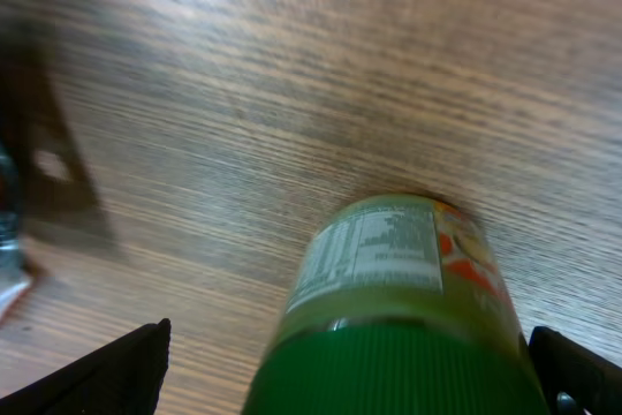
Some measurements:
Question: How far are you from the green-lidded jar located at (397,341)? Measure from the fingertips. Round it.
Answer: Approx. 1 in

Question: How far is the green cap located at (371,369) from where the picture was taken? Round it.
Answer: Approx. 3 in

